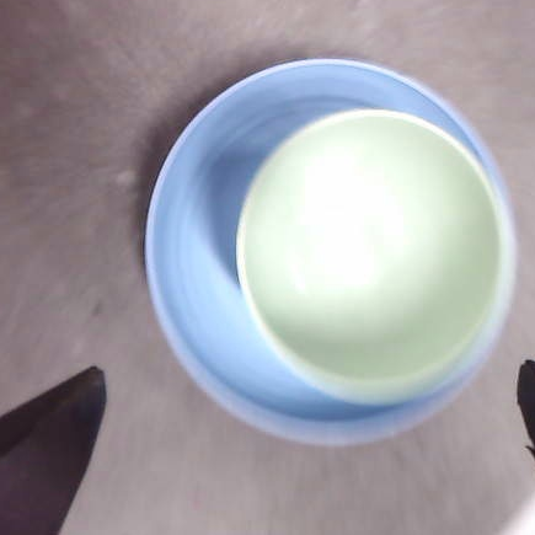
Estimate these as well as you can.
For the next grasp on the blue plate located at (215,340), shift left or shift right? left
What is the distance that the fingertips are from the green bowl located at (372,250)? roughly 8.0 inches
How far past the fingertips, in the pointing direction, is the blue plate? roughly 5.8 inches
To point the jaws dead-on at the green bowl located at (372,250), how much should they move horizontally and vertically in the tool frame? 1.3 inches right; 1.7 inches down
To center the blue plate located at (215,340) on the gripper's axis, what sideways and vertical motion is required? 2.0 inches left; 3.0 inches down
